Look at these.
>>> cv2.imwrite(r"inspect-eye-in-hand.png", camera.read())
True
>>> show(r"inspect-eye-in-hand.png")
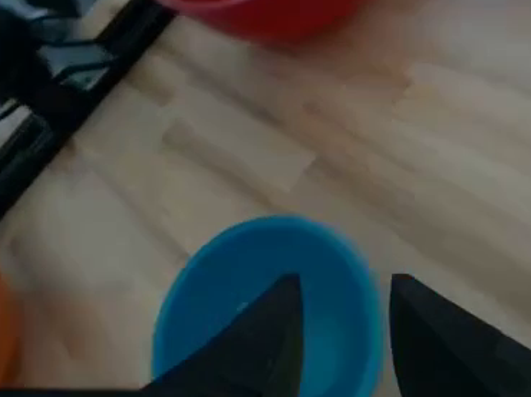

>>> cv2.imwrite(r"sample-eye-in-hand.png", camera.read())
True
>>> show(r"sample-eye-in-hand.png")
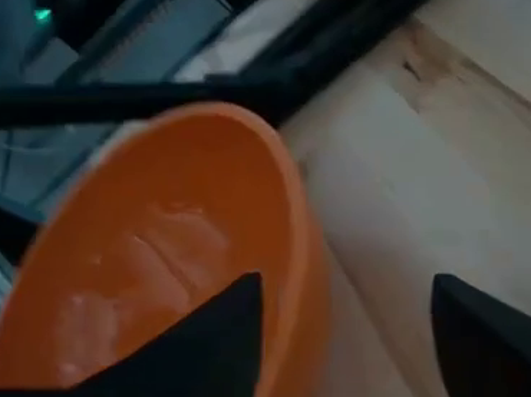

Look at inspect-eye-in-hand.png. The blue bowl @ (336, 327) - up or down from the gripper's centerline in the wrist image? Down, as the camera sees it.
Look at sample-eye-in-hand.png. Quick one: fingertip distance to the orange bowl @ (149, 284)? The orange bowl @ (149, 284) is 191 mm away.
